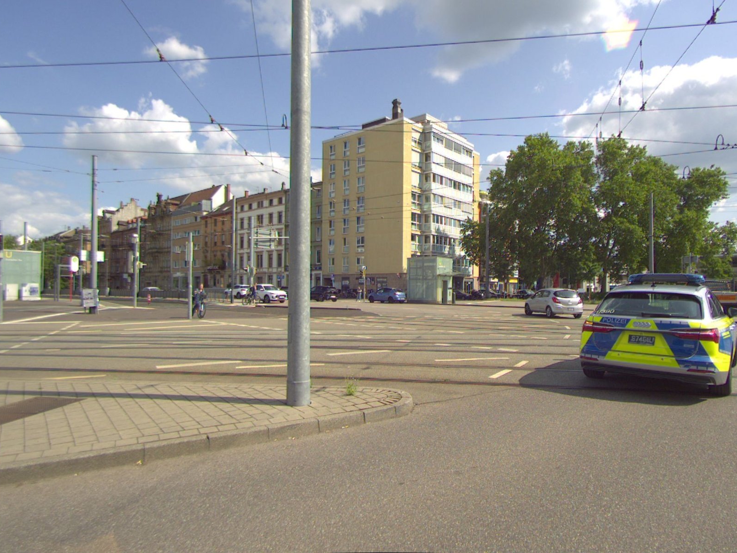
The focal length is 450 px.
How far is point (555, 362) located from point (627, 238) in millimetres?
50625

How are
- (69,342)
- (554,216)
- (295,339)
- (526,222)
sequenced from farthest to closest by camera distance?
(554,216)
(526,222)
(69,342)
(295,339)

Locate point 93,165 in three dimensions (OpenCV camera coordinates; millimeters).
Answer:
(-13898, -5419, 23651)

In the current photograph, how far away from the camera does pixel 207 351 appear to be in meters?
9.30

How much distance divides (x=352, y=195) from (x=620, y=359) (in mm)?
60574

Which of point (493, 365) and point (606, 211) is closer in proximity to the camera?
point (493, 365)

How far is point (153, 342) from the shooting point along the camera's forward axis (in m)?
10.7

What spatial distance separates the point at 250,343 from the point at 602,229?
64673mm

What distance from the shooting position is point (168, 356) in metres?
8.61

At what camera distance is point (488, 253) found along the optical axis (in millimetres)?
54653

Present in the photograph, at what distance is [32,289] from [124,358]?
40.4m

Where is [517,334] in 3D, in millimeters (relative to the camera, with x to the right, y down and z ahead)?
(4268, 1600, 12757)

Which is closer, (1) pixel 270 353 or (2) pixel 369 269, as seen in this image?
(1) pixel 270 353

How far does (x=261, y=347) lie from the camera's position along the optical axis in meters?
9.98

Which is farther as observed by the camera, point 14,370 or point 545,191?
point 545,191

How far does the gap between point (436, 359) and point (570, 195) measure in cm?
4796

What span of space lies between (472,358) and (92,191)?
2294cm

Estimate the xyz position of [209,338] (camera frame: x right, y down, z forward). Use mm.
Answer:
(-3970, 1491, 11540)

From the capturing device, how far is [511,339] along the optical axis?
11.5m

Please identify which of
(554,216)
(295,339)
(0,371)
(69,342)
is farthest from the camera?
(554,216)

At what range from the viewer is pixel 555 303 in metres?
21.8

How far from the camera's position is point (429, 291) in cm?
4211

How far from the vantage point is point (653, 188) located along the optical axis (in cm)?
5170
